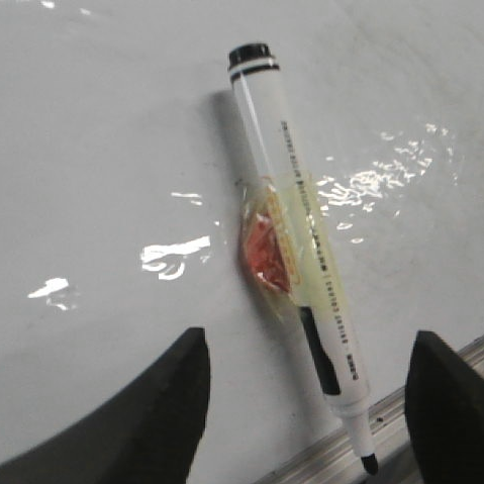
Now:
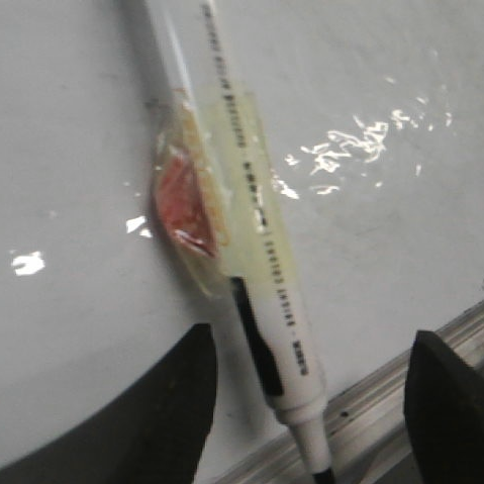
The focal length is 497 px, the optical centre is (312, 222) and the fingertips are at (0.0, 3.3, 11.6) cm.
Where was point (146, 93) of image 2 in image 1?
[234, 175]
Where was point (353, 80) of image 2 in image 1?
[378, 156]
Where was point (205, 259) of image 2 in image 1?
[281, 293]
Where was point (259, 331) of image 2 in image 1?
[322, 346]
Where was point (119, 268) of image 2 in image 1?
[217, 300]
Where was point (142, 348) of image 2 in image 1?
[233, 359]
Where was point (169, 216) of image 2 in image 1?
[254, 263]
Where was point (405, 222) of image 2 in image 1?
[423, 266]
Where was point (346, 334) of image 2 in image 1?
[380, 355]
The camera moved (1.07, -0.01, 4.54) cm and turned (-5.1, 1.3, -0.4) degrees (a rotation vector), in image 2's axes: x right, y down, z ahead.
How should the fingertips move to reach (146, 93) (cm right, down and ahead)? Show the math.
Match in image 1: (234, 175)
Lens distortion: small
Without the rotation = (234, 175) rotated by (5.1, -1.3, 0.4) degrees = (222, 129)
Parallax in x = 222 - 146 = 76 px
Pixels from centre = 222 - 312 = -90 px
Depth = (focal length * move right - pixels from centre * move ahead) / parallax = (497 * 1.07 - (-90) * 4.54) / 76 = (531.79 - (-408.6)) / 76 = 940.39 / 76 = 12.4 cm
Right of the camera = (x - centre x) * depth / focal length = (146 - 312) * 12.4 / 497 = -4.1 cm
Down from the camera = (y - centre y) * depth / focal length = (93 - 222) * 12.4 / 497 = -3.2 cm
From the fingertips = (right, down, depth) - fingertips = (-4.1, -3.2, 12.4) - (0.0, 3.3, 11.6) = (-4.1, -6.5, 0.8) cm
Between the fingers? no
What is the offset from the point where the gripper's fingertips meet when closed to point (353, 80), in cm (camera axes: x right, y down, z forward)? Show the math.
Match in image 1: (378, 156)
Lens distortion: small
Without the rotation = (378, 156) rotated by (5.1, -1.3, 0.4) degrees = (368, 111)
Parallax in y = 111 - 80 = 31 px
Pixels from centre = 111 - 222 = -111 px
Depth = (focal length * move down - pixels from centre * move ahead) / parallax = (497 * (-0.01) - (-111) * 4.54) / 31 = (-4.97 - (-503.94)) / 31 = 498.97 / 31 = 16.1 cm
Right of the camera = (x - centre x) * depth / focal length = (353 - 312) * 16.1 / 497 = 1.3 cm
Down from the camera = (y - centre y) * depth / focal length = (80 - 222) * 16.1 / 497 = -4.6 cm
From the fingertips = (right, down, depth) - fingertips = (1.3, -4.6, 16.1) - (0.0, 3.3, 11.6) = (1.3, -7.9, 4.5) cm
Between the fingers? no
